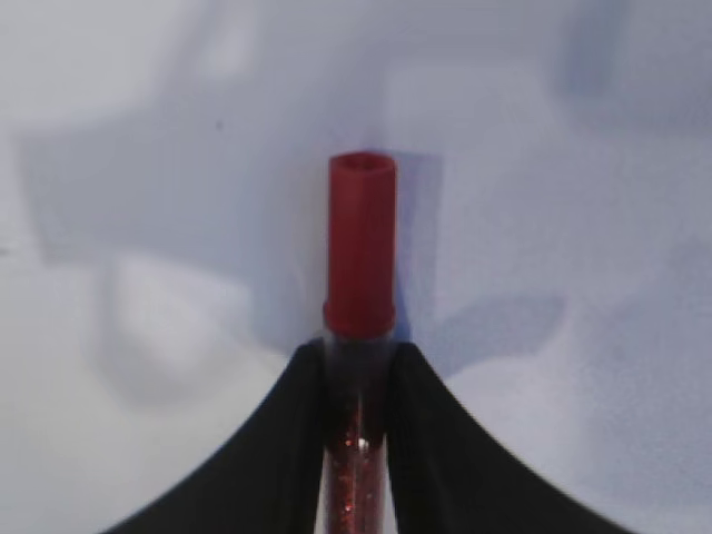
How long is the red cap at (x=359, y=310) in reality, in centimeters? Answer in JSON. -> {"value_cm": 3.5}
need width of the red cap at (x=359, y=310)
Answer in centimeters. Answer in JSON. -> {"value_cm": 1.2}
